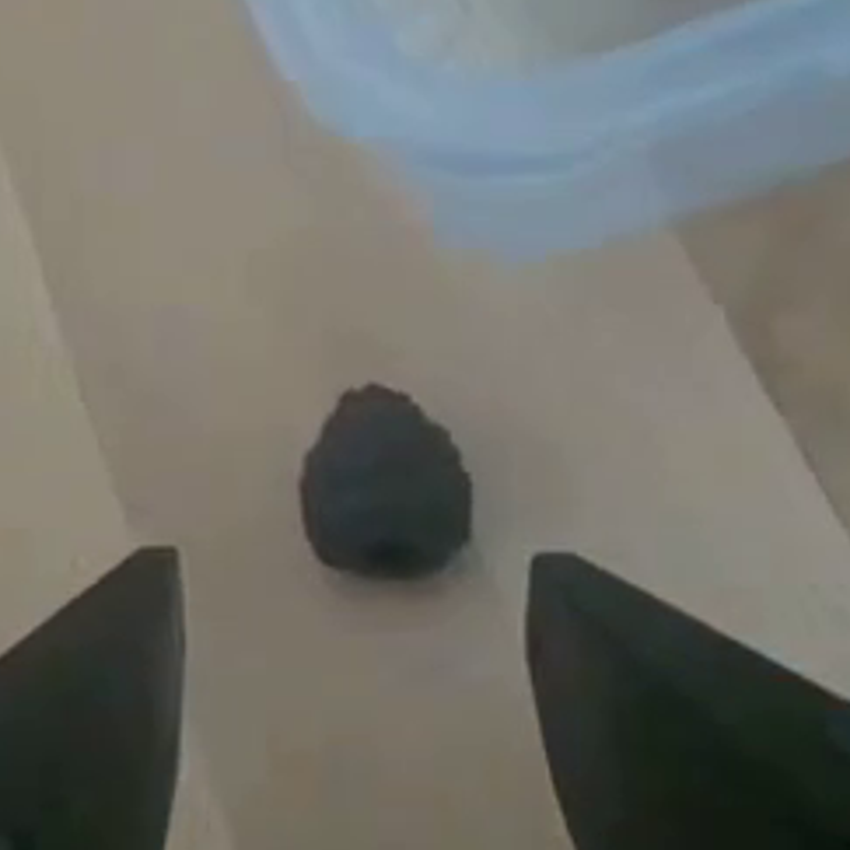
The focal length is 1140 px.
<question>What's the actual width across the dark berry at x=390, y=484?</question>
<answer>roughly 0.023 m</answer>
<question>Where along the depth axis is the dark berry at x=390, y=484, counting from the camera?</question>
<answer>Close to 0.151 m.</answer>
